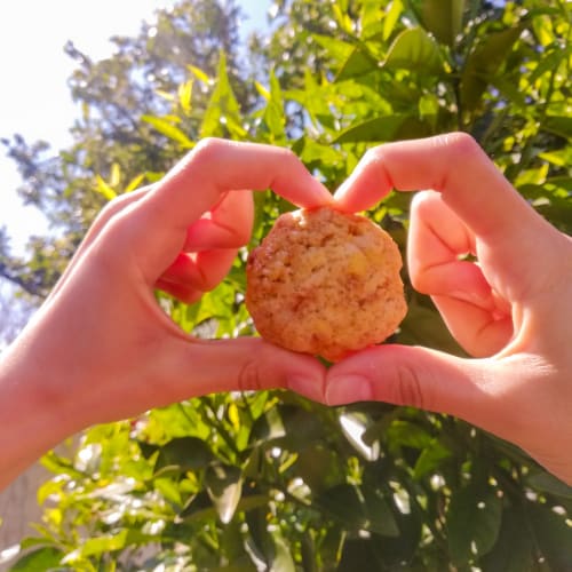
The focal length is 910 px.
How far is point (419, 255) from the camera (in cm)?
43.1
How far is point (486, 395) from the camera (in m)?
0.35
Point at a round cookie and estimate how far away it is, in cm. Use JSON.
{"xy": [325, 284], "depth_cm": 37.9}
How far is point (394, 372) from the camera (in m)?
0.36
